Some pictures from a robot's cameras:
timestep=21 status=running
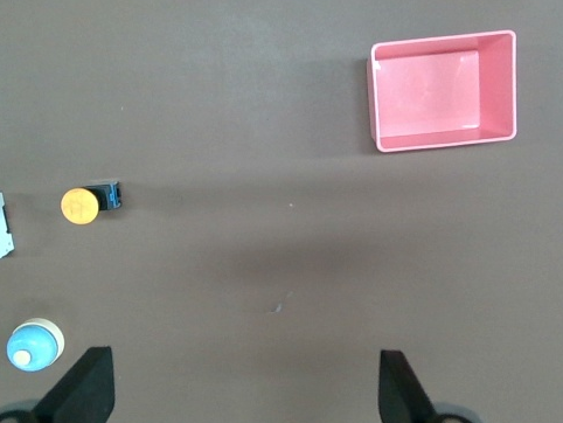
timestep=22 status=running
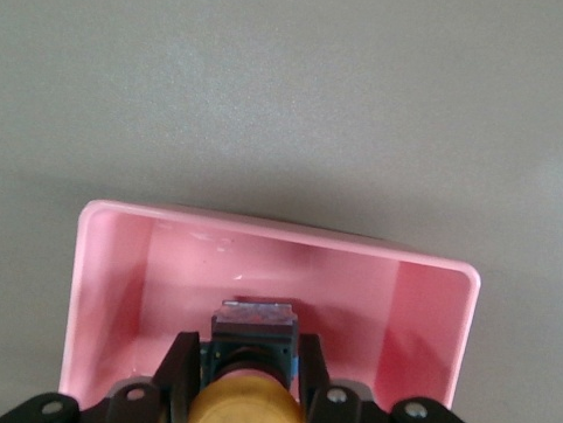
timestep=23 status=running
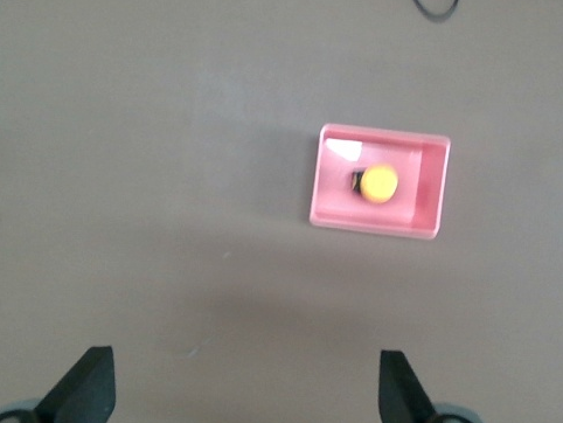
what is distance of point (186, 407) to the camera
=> 0.598 m.
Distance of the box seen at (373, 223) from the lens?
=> 0.535 m.
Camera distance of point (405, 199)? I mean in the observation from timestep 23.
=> 0.572 m.
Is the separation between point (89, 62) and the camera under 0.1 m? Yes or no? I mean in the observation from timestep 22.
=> No.
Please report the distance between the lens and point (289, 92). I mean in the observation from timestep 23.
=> 0.560 m.
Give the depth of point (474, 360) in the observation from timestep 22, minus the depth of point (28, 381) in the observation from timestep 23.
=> -0.348 m.
